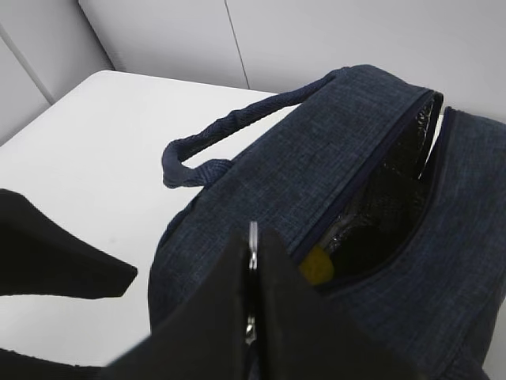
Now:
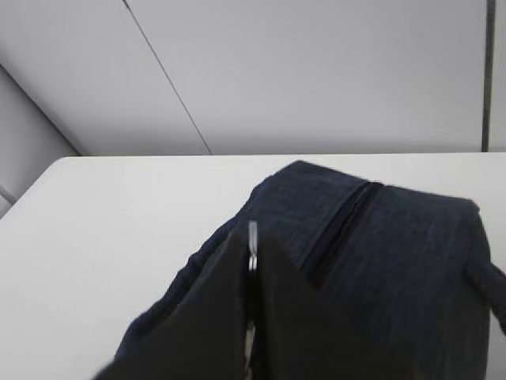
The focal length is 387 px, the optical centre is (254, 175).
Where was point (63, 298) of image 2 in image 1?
[96, 191]
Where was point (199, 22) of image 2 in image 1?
out of view
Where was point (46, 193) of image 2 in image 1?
[84, 99]
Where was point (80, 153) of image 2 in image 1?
[117, 70]
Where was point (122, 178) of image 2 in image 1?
[161, 96]
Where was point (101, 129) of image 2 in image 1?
[144, 48]
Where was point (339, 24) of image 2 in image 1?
out of view
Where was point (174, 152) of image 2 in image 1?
[212, 82]
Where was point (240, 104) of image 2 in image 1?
[291, 40]
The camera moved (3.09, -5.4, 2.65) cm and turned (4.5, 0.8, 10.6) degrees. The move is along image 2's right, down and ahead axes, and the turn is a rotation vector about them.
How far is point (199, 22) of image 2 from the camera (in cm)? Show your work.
Same point in image 1: out of view, so can't triangulate
Estimated depth ≈ 45.6 cm
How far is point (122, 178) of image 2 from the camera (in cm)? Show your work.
Same point in image 1: (161, 96)
Lens distortion: small
Corrected for the turn = (161, 96) rotated by (-4.5, -0.8, -10.6) degrees = (146, 146)
Parallax in y = 146 − 178 = -32 px
Pixels from centre = 146 − 175 = -29 px
Depth = (focal length × move down − pixels from centre × move ahead) / parallax = (387 × (-5.4) − (-29) × 2.65) / (-32) = (-2089.8 − (-76.85)) / (-32) = -2012.95 / (-32) = 62.9 cm
